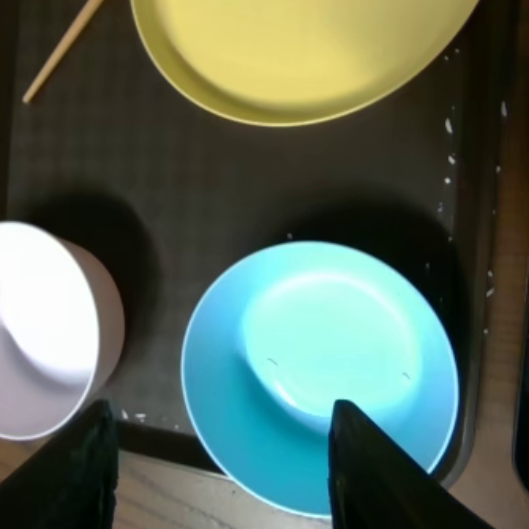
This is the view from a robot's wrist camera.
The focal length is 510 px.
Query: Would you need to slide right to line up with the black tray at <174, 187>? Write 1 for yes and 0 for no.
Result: 0
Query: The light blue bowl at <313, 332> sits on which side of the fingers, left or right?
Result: Right.
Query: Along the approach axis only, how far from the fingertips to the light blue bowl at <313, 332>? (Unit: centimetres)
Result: 15.3 centimetres.
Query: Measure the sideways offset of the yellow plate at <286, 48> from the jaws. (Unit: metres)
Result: 0.035 metres to the right.
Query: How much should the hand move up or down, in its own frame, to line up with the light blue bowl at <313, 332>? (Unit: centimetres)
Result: 7.4 centimetres down.
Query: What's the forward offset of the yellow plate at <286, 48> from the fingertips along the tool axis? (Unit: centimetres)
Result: 21.9 centimetres.
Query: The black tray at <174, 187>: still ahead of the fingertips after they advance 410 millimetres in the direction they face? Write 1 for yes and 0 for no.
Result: 0
